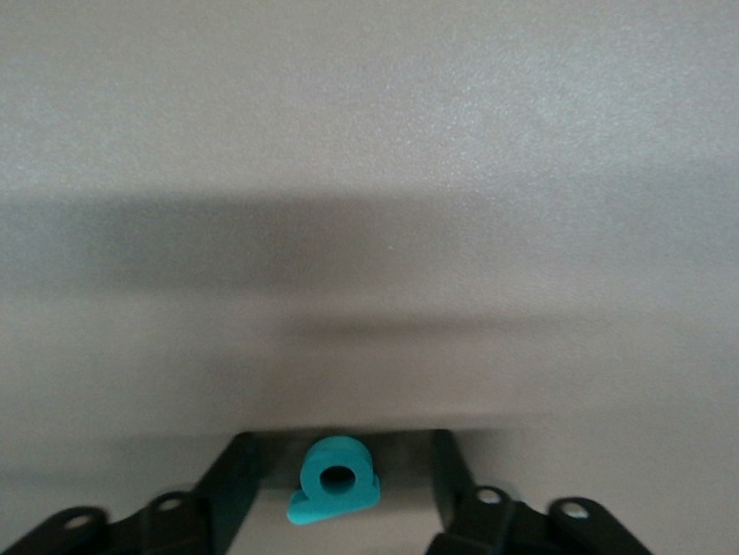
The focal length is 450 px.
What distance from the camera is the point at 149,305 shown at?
14.0cm

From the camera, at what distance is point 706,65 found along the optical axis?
127 mm

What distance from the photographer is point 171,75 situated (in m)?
0.13

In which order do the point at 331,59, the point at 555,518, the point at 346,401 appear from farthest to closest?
1. the point at 346,401
2. the point at 331,59
3. the point at 555,518

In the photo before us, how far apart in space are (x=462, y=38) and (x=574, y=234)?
66 mm

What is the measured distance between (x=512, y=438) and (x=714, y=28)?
0.14m

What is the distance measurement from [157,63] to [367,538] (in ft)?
0.55

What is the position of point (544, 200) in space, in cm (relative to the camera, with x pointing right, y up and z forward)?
(5.1, 2.5, 13.4)

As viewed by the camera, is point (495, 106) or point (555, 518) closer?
point (555, 518)

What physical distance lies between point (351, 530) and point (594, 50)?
171mm

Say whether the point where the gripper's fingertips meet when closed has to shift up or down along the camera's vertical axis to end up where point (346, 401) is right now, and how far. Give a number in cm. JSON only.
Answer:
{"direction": "up", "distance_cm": 2.3}

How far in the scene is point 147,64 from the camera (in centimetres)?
12.5

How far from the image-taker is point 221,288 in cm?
13.9

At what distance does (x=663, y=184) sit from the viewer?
13.3 cm

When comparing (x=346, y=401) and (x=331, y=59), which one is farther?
(x=346, y=401)

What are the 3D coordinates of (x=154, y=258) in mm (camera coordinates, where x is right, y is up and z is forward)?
(-67, 7, 137)

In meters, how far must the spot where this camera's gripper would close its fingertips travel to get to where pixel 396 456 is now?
0.02

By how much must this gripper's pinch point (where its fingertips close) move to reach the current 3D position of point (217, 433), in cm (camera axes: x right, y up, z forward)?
(-4.2, 1.2, -1.6)

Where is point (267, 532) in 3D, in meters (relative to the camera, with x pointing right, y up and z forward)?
(-0.037, -0.088, 0.157)

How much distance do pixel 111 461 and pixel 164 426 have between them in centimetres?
2.4

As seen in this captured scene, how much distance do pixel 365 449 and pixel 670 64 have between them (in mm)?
148

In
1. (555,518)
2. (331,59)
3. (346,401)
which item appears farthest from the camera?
(346,401)

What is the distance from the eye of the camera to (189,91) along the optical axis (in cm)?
12.7

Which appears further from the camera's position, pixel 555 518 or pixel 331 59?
pixel 331 59

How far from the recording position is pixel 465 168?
132 mm

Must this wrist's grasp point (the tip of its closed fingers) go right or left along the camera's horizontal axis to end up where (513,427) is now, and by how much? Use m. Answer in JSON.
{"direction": "right", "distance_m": 0.057}

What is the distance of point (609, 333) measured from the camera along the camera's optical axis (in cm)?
14.2
